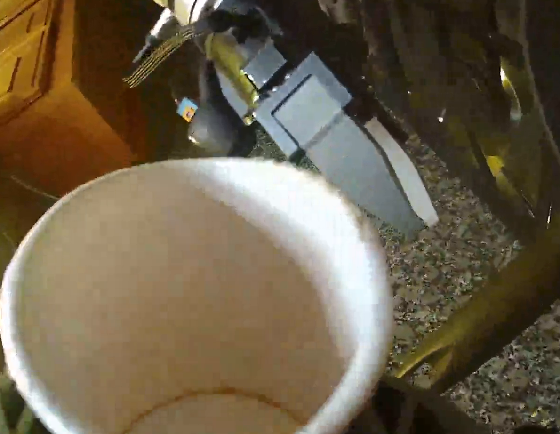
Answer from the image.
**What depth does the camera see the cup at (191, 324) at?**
12.7 centimeters

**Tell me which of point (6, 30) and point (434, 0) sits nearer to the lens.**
point (434, 0)

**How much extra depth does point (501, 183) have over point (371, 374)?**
43.0 centimeters

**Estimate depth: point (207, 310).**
12.6 centimeters

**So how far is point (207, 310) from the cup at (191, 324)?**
0.6 centimeters

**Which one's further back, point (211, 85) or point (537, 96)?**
point (211, 85)

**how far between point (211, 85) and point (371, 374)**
24.3 centimeters

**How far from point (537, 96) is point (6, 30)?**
145.4 centimeters

